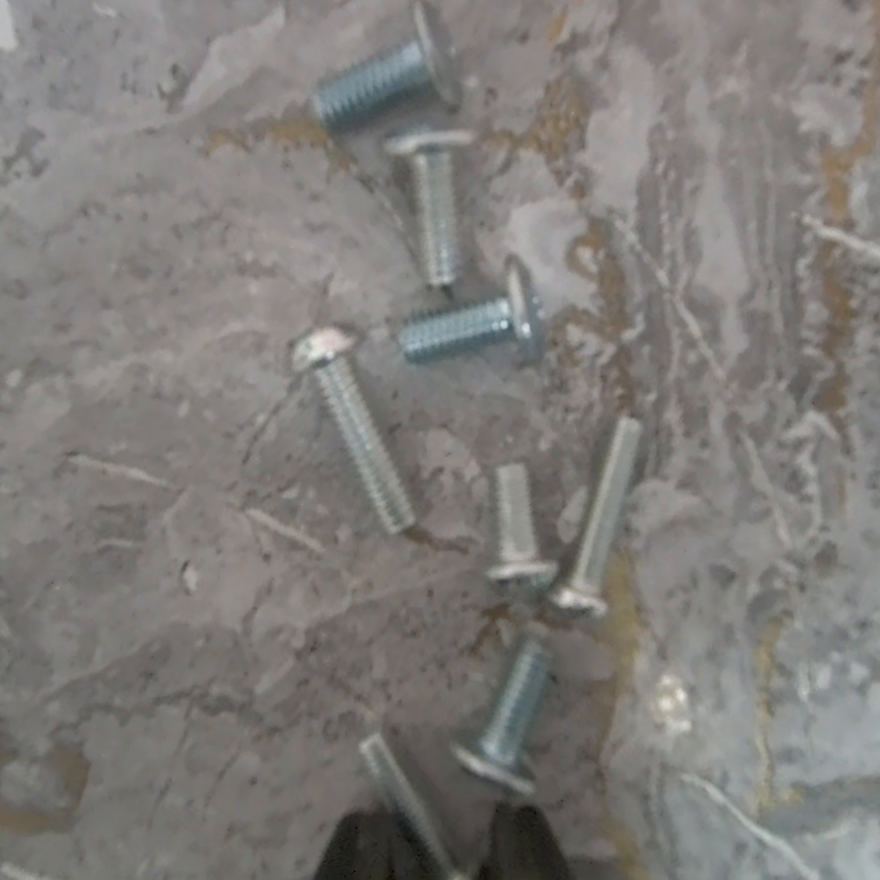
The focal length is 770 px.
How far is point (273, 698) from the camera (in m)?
0.090
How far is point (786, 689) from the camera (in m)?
0.091
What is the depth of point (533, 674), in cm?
8.8
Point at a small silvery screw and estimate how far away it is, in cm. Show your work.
Location: (409, 72)
Endpoints: (330, 77), (450, 51)
Span in pixels = √((450 - 330)² + (77 - 51)²) = 123 px
True span ≈ 1.3 cm
Distance from the camera = focal length × true span / span in pixels = 770 × 1.3 / 123 = 8.1 cm
